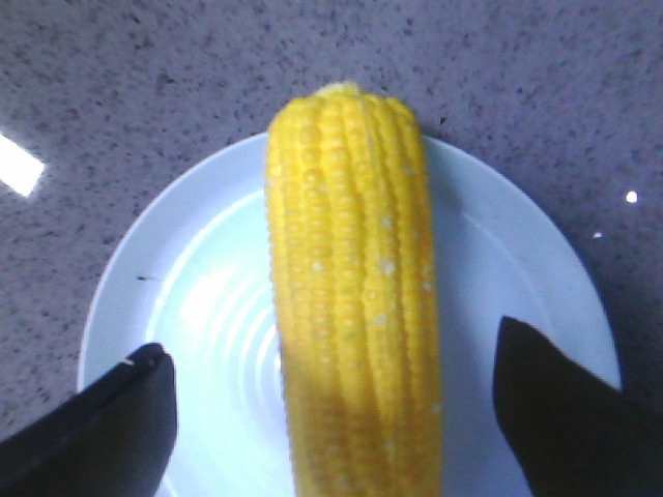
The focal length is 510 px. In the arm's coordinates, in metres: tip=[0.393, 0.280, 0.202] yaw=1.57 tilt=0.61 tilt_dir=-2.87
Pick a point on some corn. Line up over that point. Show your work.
Corn: at (352, 291)
Spot straight below the gripper: (357, 372)
Gap right in the picture ≈ 0.000 m
Gap up in the picture ≈ 0.022 m
Picture right, in the arm's axes = (cos(yaw), sin(yaw)) = (cos(1.57), sin(1.57)) = (0.001, 1.000)
Picture up, in the arm's axes = (-sin(yaw), cos(yaw)) = (-1.000, 0.001)
Move = gap right × picture right + gap up × picture up = 0.000 × (0.001, 1.000) + 0.022 × (-1.000, 0.001) = (-0.022, 0.000) m
New position = tip + move = (0.393, 0.280) + (-0.022, 0.000) = (0.371, 0.280) m
Length of the move = √((-0.022)² + 0.000²) = 0.022 m
Already lined up (within 0.02 m)? 0.022 ≥ 0.02, so no
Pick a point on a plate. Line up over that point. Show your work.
Plate: at (186, 291)
Spot straight below the gripper: (357, 372)
Gap right in the picture ≈ -0.074 m
Gap up in the picture ≈ 0.031 m
Picture right, in the arm's axes = (cos(yaw), sin(yaw)) = (cos(1.57), sin(1.57)) = (0.001, 1.000)
Picture up, in the arm's axes = (-sin(yaw), cos(yaw)) = (-1.000, 0.001)
Move = gap right × picture right + gap up × picture up = -0.074 × (0.001, 1.000) + 0.031 × (-1.000, 0.001) = (-0.031, -0.074) m
New position = tip + move = (0.393, 0.280) + (-0.031, -0.074) = (0.362, 0.206) m
Length of the move = √((-0.031)² + (-0.074)²) = 0.080 m
Already lined up (within 0.02 m)? 0.080 ≥ 0.02, so no
